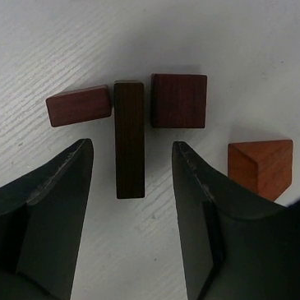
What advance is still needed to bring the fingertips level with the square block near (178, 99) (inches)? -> It's 1.3 in.
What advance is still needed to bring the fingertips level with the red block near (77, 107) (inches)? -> It's 0.7 in.
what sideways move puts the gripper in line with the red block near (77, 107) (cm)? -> Just about 2.6 cm left.
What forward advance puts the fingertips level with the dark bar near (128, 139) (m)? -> 0.007 m along the approach axis.
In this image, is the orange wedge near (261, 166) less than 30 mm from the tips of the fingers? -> no
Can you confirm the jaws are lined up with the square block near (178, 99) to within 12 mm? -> no
